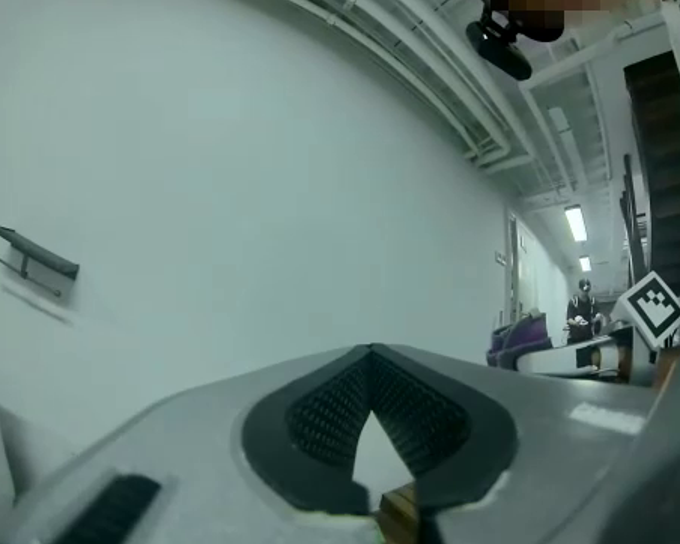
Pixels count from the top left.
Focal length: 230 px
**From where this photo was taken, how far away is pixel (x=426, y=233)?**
1244 mm.

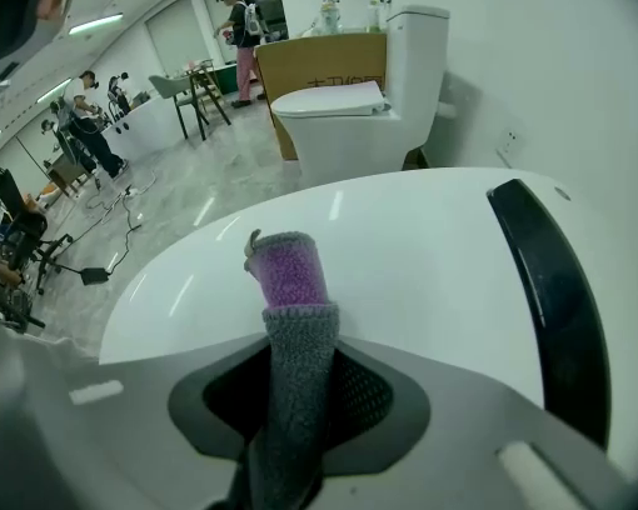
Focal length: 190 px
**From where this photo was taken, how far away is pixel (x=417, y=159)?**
957 mm.

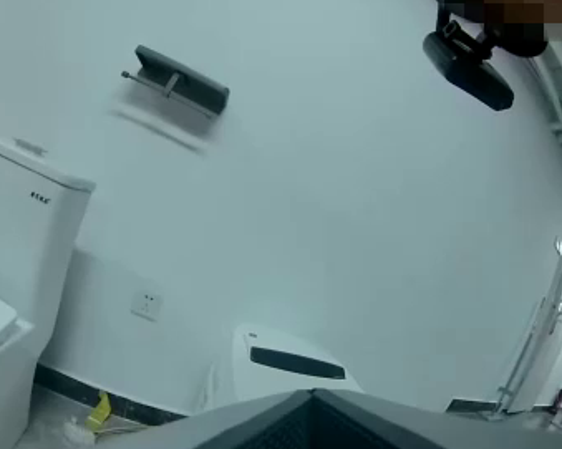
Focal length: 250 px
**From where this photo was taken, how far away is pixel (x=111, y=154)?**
671 mm.

